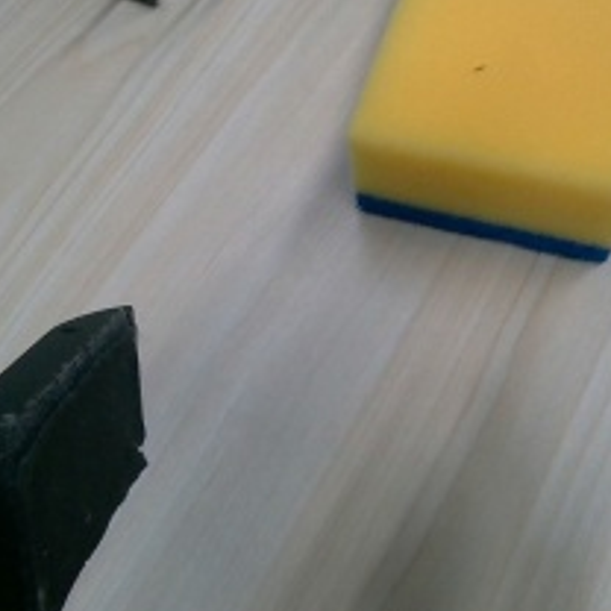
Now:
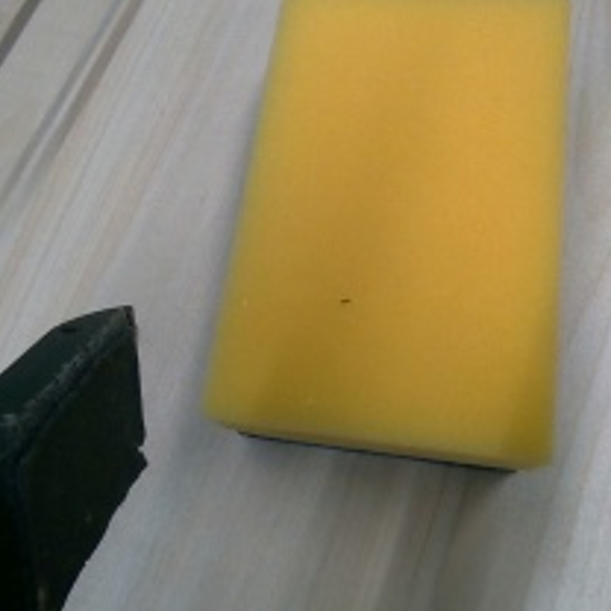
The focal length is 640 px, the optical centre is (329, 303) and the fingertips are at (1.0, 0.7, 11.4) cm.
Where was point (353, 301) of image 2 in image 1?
[486, 69]
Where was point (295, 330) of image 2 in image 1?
[433, 86]
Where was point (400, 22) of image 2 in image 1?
out of view
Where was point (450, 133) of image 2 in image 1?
out of view
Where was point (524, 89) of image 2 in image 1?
out of view
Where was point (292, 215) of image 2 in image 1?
[440, 8]
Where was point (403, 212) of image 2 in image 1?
[535, 15]
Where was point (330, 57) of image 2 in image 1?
out of view
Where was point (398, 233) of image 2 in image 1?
[529, 28]
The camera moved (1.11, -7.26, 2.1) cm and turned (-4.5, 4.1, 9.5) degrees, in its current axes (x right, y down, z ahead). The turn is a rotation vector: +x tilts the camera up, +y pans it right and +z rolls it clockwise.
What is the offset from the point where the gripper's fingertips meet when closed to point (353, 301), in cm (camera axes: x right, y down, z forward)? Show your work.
Match in image 1: (486, 69)
Lens distortion: small
Corrected for the turn = (486, 69) rotated by (4.5, -4.1, -9.5) degrees = (397, -6)
Disparity in y = -6 − 301 = -307 px
Pixels from centre = -6 − 303 = -309 px
Depth = (focal length × move down − pixels from centre × move ahead) / disparity = (640 × (-7.26) − (-309) × 2.1) / (-307) = (-4646.4 − (-648.9)) / (-307) = -3997.5 / (-307) = 13.0 cm
Right of the camera = (x − centre x) × depth / focal length = (353 − 329) × 13.0 / 640 = 0.5 cm
Down from the camera = (y − centre y) × depth / focal length = (301 − 303) × 13.0 / 640 = 0.0 cm
From the fingertips = (right, down, depth) − fingertips = (0.5, 0.0, 13.0) − (1.0, 0.7, 11.4) = (-0.5, -0.7, 1.6) cm
Is that point where the fingertips would close? no
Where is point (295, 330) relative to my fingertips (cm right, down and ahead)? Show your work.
Match in image 1: (433, 86)
Lens distortion: small
Corrected for the turn = (433, 86) rotated by (4.5, -4.1, -9.5) degrees = (347, 19)
Disparity in y = 19 − 330 = -311 px
Pixels from centre = 19 − 303 = -284 px
Depth = (focal length × move down − pixels from centre × move ahead) / disparity = (640 × (-7.26) − (-284) × 2.1) / (-311) = (-4646.4 − (-596.4)) / (-311) = -4050 / (-311) = 13.0 cm
Right of the camera = (x − centre x) × depth / focal length = (295 − 329) × 13.0 / 640 = -0.7 cm
Down from the camera = (y − centre y) × depth / focal length = (330 − 303) × 13.0 / 640 = 0.5 cm
From the fingertips = (right, down, depth) − fingertips = (-0.7, 0.5, 13.0) − (1.0, 0.7, 11.4) = (-1.7, -0.2, 1.6) cm
Is that point where the fingertips would close? no
